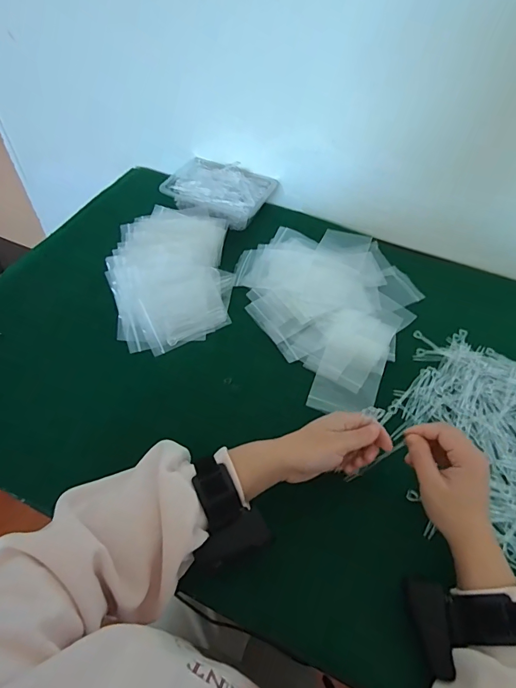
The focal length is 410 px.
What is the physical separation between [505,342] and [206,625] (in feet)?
2.493

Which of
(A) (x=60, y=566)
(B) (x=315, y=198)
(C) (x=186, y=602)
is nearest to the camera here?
(A) (x=60, y=566)

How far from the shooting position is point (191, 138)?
1.050 meters

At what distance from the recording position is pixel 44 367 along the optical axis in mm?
529

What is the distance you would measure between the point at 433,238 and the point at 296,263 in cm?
45.0

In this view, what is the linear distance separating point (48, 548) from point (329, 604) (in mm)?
413

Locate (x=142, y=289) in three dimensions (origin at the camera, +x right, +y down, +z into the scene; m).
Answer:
(-0.161, -0.077, 0.569)

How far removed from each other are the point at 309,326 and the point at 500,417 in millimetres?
266

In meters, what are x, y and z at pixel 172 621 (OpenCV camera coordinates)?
(-0.106, 0.346, 0.507)

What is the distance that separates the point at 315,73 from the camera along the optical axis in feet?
2.860

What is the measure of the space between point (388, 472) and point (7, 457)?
0.506 metres

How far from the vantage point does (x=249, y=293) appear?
2.020 feet

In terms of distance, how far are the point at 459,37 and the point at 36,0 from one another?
31.10 inches

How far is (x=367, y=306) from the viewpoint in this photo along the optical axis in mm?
599

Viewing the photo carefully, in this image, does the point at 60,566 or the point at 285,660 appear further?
the point at 285,660

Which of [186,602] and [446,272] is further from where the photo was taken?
[446,272]

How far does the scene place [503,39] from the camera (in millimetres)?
751

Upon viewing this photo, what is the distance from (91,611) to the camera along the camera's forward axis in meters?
0.318

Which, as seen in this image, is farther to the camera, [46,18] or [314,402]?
[46,18]

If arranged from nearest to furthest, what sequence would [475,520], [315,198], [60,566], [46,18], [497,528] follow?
[60,566] → [475,520] → [497,528] → [46,18] → [315,198]

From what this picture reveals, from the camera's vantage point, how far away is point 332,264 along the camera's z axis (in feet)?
2.122

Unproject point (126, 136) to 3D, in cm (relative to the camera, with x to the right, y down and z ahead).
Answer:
(-32.3, -51.1, 100.3)

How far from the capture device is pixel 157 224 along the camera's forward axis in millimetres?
626
